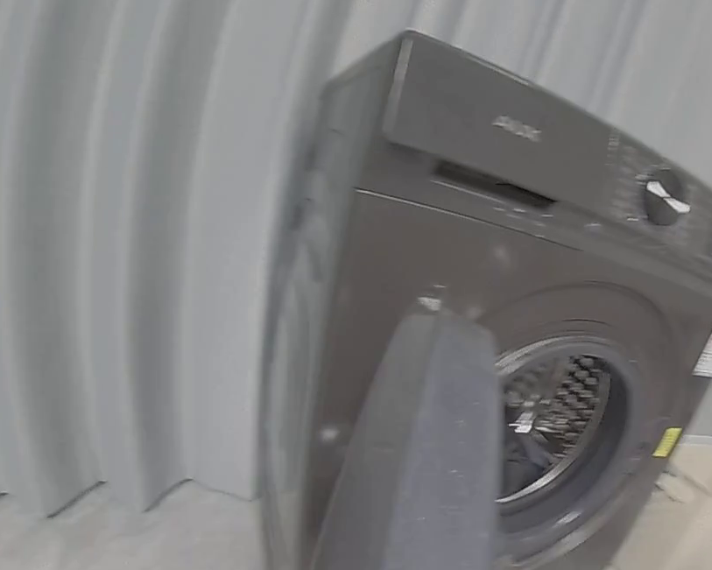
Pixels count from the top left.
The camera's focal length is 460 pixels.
depth of point x=197, y=148
(A) 400mm
(B) 799mm
B

Now find how far point x=560, y=496 is from point x=197, y=148.
(A) 824mm
(B) 172mm
(C) 376mm
A

Give me the depth of point x=654, y=48.
(A) 2116mm
(B) 877mm
(C) 3288mm
(D) 1362mm
B

What's farther from the viewpoint: point x=711, y=513 or point x=605, y=133?
(A) point x=711, y=513
(B) point x=605, y=133
A

Determine the distance from point x=711, y=513 to point x=654, y=48.
(A) 4144mm
(B) 542mm
(C) 2103mm
(D) 1068mm
D

